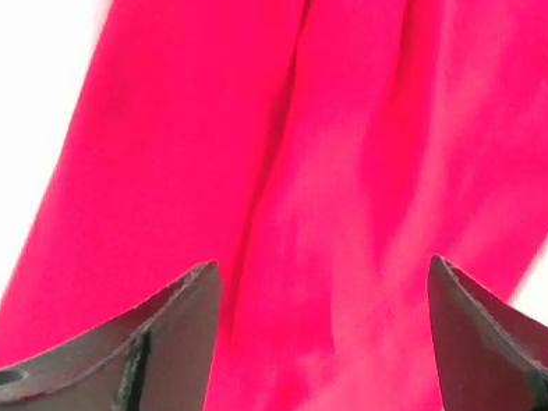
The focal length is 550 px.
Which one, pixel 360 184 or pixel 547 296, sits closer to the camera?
pixel 360 184

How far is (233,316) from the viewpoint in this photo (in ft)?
0.768

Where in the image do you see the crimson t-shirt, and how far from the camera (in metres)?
(347, 117), 0.220 metres

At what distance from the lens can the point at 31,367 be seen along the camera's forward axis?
3.21 inches

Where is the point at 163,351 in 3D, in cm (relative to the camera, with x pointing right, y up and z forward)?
(-1.9, -2.5, 9.7)

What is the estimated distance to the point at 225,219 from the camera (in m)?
0.216

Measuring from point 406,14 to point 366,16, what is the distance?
2.2 centimetres

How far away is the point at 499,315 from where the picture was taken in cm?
9.7

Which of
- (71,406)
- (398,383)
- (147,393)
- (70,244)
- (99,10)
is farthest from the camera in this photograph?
(398,383)

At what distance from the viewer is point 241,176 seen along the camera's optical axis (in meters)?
0.213

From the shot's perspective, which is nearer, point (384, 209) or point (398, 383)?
point (384, 209)

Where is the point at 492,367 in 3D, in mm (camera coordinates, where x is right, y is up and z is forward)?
(35, -26, 85)

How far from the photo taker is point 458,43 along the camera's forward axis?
225 mm

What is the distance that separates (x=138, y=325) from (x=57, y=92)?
11.2cm

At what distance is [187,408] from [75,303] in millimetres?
112

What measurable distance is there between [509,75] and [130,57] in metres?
0.165

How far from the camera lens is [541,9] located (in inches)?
9.19

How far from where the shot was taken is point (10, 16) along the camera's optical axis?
17.2 centimetres
